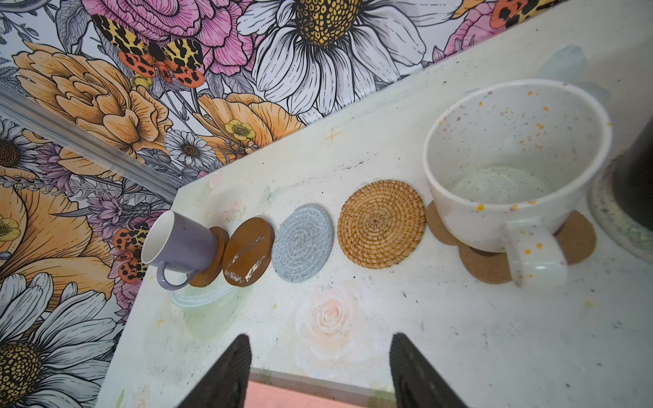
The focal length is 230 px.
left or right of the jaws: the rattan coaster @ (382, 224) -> right
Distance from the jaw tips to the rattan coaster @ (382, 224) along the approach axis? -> 173 mm
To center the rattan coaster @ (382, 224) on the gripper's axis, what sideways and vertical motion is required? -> 76 mm to the right, then 42 mm down
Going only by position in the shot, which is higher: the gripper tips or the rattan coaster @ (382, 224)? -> the rattan coaster @ (382, 224)
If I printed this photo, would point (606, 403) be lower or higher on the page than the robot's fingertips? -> lower
